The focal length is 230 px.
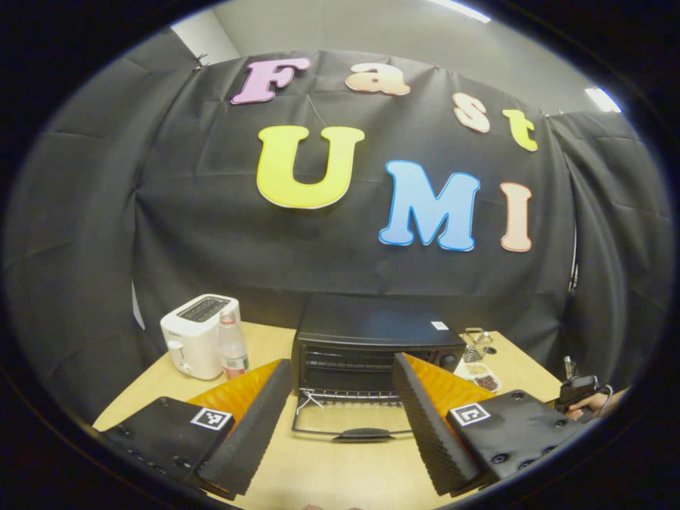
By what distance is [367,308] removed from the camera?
544 mm

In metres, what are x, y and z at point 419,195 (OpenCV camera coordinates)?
(0.263, -0.225, 0.692)

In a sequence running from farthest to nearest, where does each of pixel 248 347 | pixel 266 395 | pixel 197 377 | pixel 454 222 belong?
pixel 454 222, pixel 248 347, pixel 197 377, pixel 266 395

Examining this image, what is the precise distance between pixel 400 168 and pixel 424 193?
0.122 metres

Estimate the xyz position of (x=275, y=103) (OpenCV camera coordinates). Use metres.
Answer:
(-0.233, -0.635, 0.631)

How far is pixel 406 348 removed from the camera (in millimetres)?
374

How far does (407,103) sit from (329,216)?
1.988ft

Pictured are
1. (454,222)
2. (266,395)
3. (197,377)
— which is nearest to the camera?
(266,395)

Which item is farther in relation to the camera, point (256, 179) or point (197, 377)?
point (256, 179)

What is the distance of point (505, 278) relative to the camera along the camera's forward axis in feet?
2.374

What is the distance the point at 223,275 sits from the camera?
0.711m

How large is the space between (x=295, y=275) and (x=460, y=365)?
60.6 cm

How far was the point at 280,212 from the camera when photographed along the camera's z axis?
2.237ft

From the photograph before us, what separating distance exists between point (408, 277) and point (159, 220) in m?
0.947

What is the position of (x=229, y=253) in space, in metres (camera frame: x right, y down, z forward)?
(-0.370, -0.006, 0.697)

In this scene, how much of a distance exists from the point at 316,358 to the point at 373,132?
795 mm

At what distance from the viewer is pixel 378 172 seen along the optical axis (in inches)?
26.92

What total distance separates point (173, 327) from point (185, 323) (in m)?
0.032

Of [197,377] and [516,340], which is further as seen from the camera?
[516,340]

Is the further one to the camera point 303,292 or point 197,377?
point 303,292

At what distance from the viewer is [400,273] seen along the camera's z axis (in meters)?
0.720

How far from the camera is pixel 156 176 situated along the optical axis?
0.618 metres

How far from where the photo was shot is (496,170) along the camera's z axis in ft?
2.255
